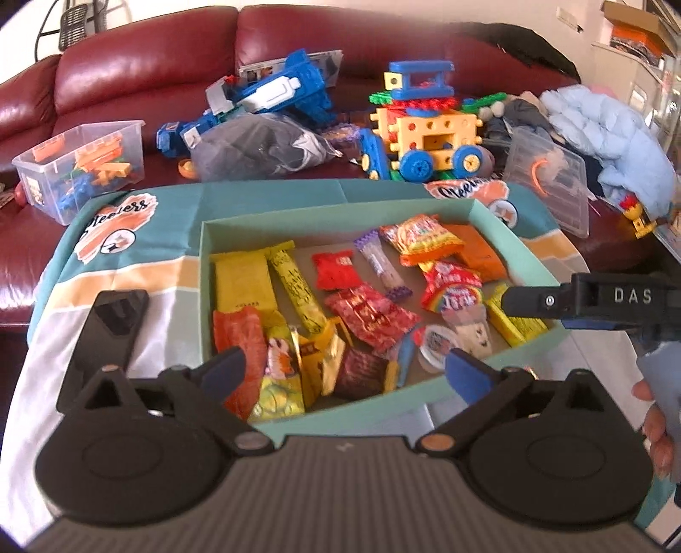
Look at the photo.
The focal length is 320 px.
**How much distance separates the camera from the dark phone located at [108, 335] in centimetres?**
26.3 cm

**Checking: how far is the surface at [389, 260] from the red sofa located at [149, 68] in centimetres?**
98.7 cm

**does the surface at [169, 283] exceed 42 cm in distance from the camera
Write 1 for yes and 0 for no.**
0

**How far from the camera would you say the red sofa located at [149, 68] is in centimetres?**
71.5 cm

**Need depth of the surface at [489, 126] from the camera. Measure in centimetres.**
96.3 cm

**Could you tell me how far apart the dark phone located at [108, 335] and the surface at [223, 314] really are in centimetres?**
14.0 cm

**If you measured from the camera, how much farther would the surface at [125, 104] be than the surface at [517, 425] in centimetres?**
68.1 cm

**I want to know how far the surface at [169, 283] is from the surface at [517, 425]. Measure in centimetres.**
36.5 cm

